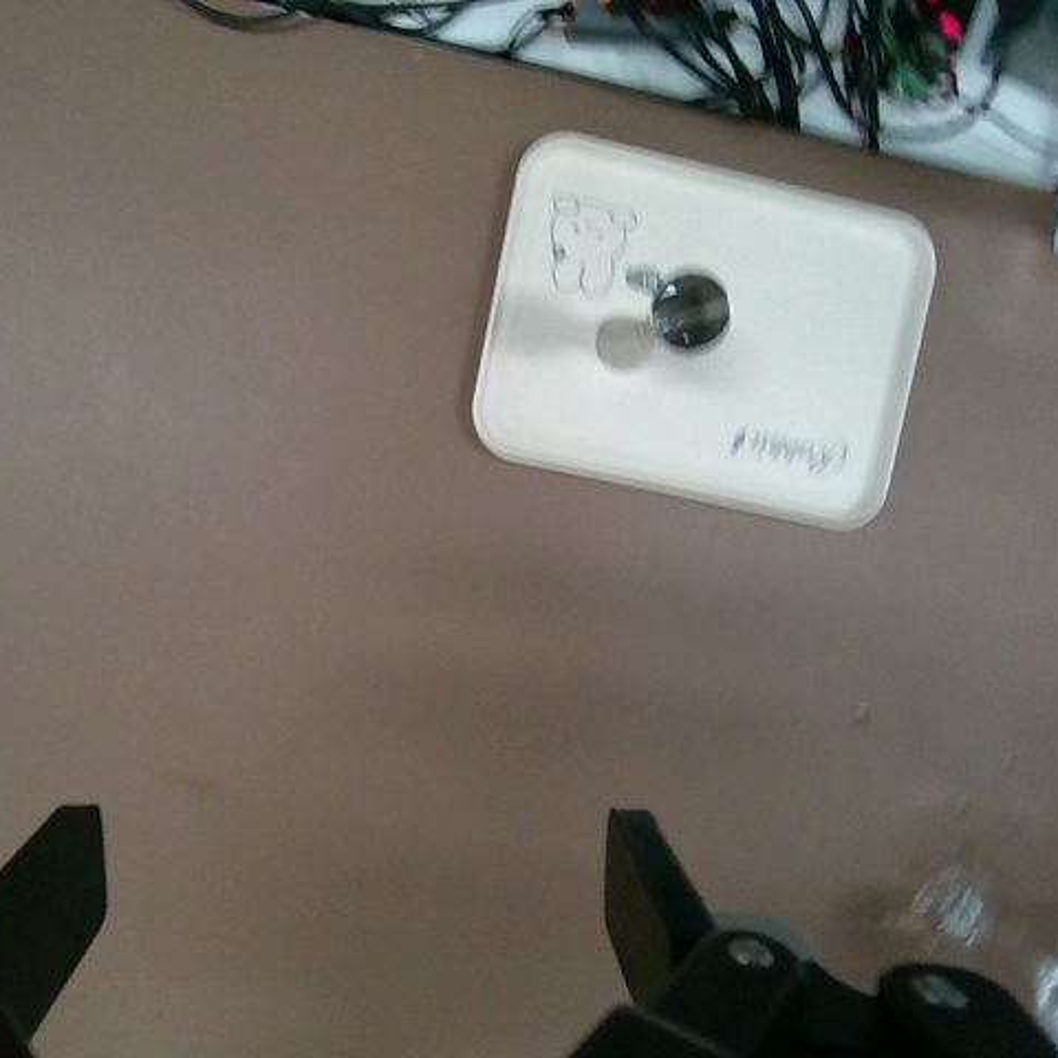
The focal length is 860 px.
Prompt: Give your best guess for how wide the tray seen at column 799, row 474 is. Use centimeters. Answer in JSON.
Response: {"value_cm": 31.3}

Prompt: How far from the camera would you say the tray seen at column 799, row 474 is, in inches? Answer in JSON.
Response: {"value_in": 24.1}

